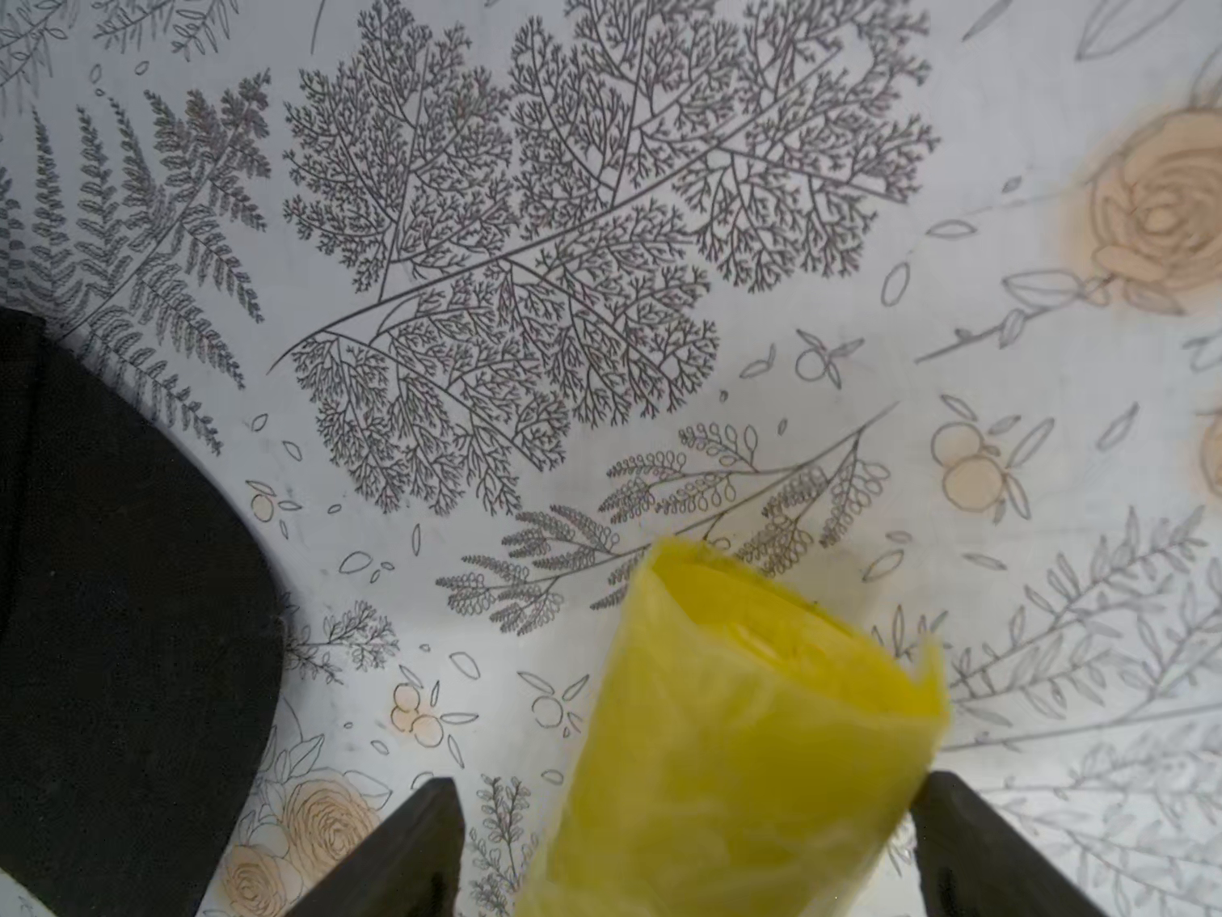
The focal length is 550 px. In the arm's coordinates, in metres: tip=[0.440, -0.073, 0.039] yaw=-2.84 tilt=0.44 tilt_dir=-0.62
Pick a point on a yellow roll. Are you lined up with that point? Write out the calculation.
Yellow roll: pixel (743, 757)
Where the gripper would land: (681, 797)
Offset right in the picture ≈ 0.014 m
Offset up in the picture ≈ 0.020 m
Picture right, in the arm's axes = (cos(yaw), sin(yaw)) = (cos(-2.84), sin(-2.84)) = (-0.955, -0.297)
Picture up, in the arm's axes = (-sin(yaw), cos(yaw)) = (0.297, -0.955)
Move = offset right * picture right + offset up * picture up = 0.014 * (-0.955, -0.297) + 0.020 * (0.297, -0.955) = (-0.007, -0.023) m
Target = tip + move = (0.440, -0.073) + (-0.007, -0.023) = (0.433, -0.096) m
Length of the move = sqrt((-0.007)^2 + (-0.023)^2) = 0.024 m
Lined up (within 0.02 m)? 0.024 >= 0.02, so no
